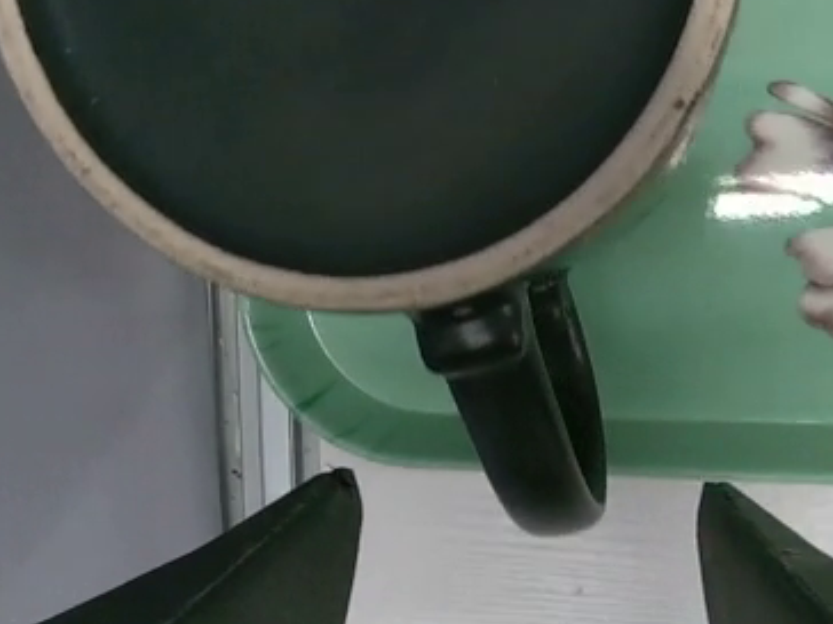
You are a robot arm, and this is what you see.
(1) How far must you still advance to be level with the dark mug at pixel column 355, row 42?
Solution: 1.2 inches
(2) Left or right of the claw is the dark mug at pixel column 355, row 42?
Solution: left
